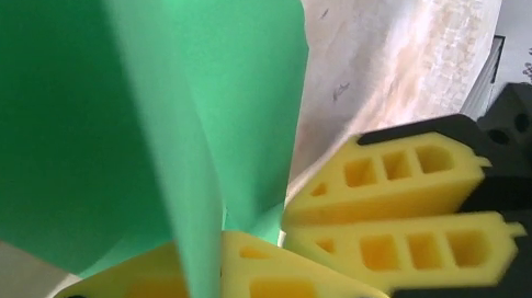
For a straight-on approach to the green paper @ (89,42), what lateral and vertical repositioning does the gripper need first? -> Left by 2.4 cm, then up by 4.6 cm
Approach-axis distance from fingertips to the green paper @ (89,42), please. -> 0.5 cm
